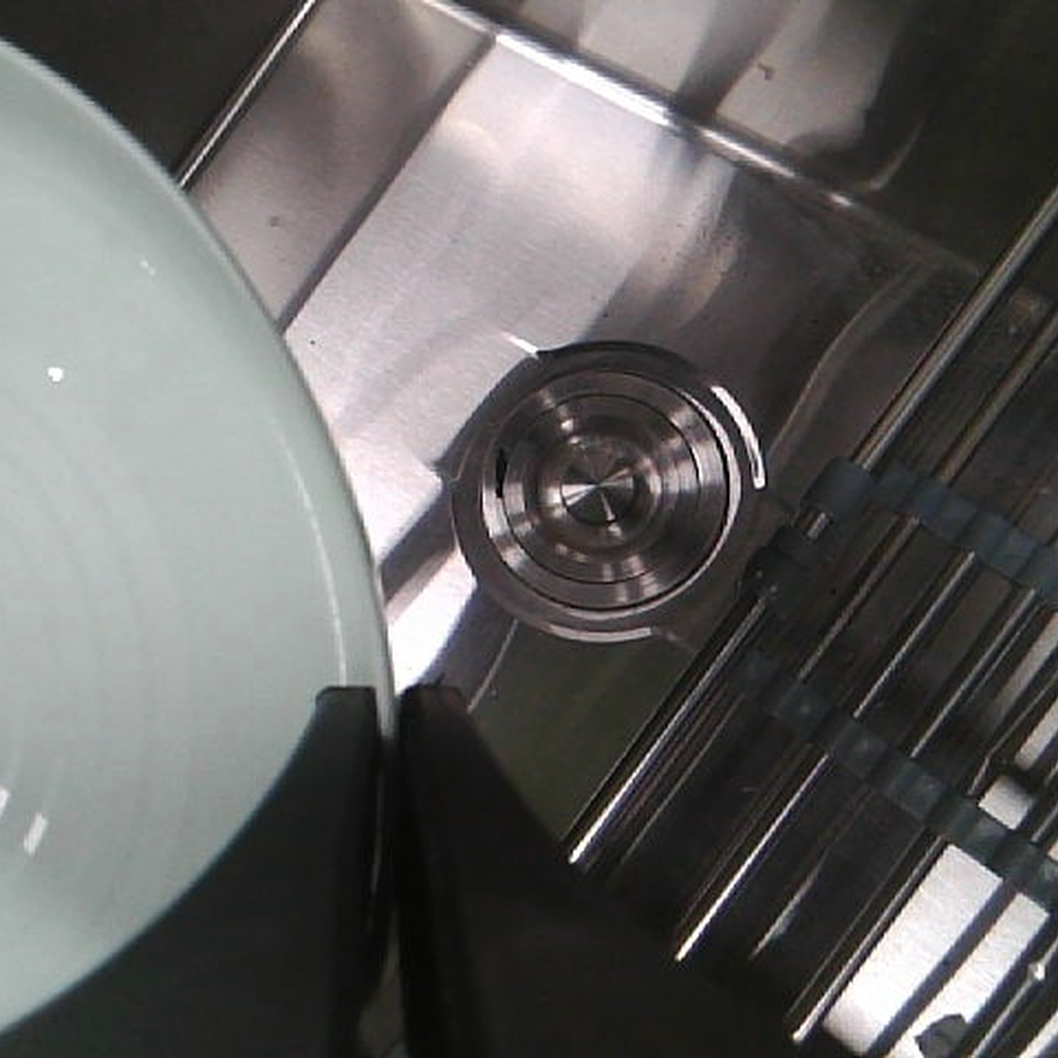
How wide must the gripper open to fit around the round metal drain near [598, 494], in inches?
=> approximately 5.2 in
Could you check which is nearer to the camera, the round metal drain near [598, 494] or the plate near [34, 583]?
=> the plate
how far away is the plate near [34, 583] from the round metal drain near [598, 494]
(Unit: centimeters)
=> approximately 36.8 cm
